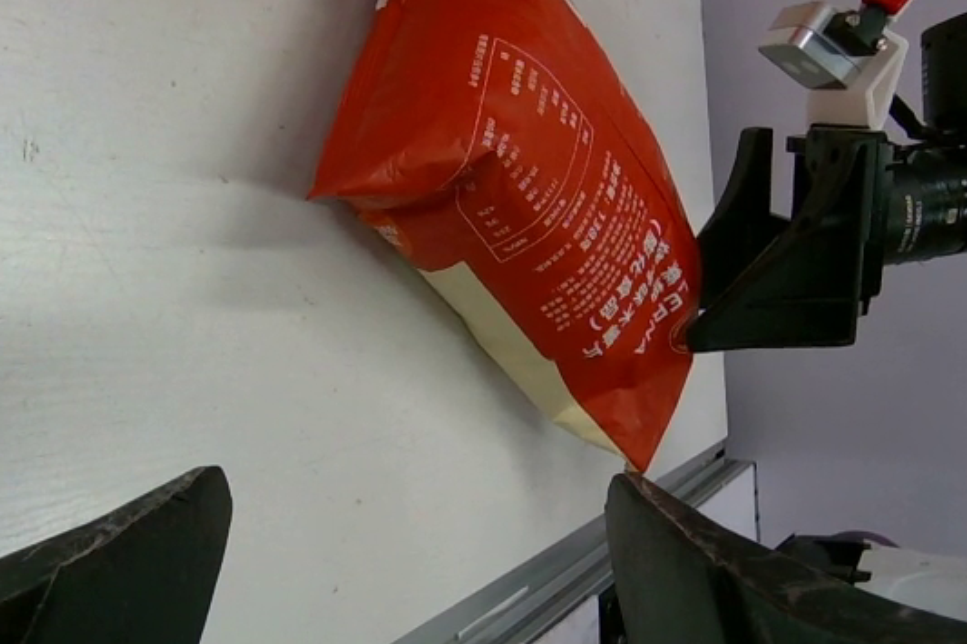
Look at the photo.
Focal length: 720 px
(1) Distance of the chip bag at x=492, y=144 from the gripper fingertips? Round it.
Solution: About 15 centimetres
